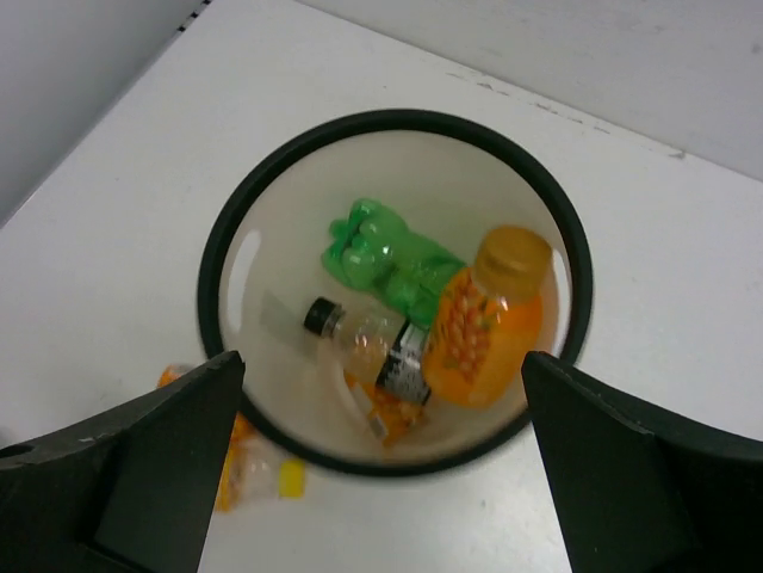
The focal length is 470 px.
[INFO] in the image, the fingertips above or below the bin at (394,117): below
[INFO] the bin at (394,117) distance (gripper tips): 16 centimeters
